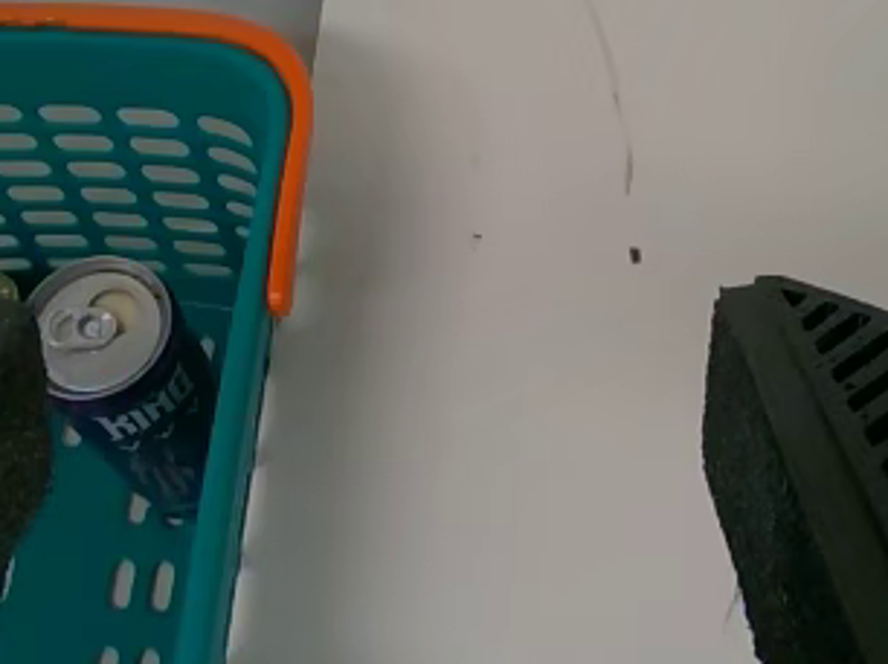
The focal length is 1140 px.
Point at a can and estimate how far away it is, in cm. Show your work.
Location: (126, 366)
Opposite edges: (73, 423), (202, 349)
Size in the image = √((202 − 73)² + (423 − 349)²) = 149 px
True size ≈ 5.1 cm
Distance = focal length × true size ÷ size in the image = 1140 × 5.1 ÷ 149 = 39.0 cm
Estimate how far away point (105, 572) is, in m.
0.500
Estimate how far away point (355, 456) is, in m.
0.379
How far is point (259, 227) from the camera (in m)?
0.352
